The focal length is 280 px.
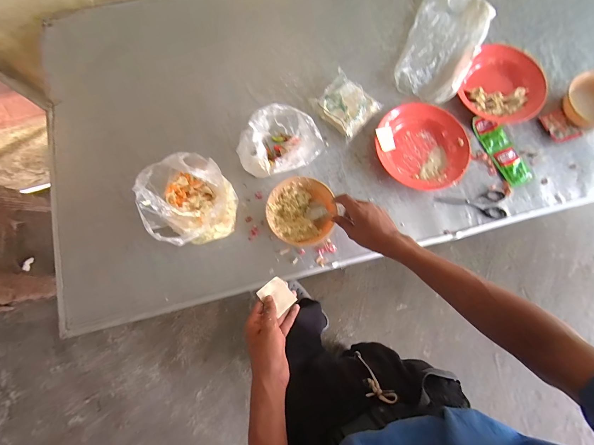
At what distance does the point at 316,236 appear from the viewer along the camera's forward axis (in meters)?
0.595

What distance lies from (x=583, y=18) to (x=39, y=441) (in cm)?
230.8

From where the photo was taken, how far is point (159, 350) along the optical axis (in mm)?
1235

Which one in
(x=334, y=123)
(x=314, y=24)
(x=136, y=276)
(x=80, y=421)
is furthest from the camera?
(x=80, y=421)

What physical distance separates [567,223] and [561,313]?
416 millimetres

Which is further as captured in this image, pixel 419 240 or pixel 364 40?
pixel 364 40

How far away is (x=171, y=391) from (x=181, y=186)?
3.453 ft

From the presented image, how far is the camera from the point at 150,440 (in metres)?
1.175

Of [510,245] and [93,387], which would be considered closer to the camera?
[93,387]

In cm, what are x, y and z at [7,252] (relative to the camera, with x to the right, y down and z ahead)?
(-97.7, 10.0, 95.2)

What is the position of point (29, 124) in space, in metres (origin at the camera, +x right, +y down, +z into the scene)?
(-1.014, -0.374, 1.072)

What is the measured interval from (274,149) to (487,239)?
1217 mm

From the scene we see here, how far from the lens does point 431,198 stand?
638 millimetres

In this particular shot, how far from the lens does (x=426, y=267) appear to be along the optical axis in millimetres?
444

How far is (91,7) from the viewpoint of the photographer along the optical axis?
0.725 meters

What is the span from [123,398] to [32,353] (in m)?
0.434

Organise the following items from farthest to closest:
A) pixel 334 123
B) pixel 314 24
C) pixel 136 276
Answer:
pixel 314 24 > pixel 334 123 > pixel 136 276

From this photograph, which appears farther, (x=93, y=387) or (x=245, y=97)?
(x=93, y=387)

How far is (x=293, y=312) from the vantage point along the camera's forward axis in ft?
1.590

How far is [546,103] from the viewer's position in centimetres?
68.5

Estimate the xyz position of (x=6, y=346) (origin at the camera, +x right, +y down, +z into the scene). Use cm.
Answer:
(-126.6, 54.2, 123.1)

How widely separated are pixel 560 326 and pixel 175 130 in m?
0.752

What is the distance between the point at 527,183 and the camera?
0.650 metres
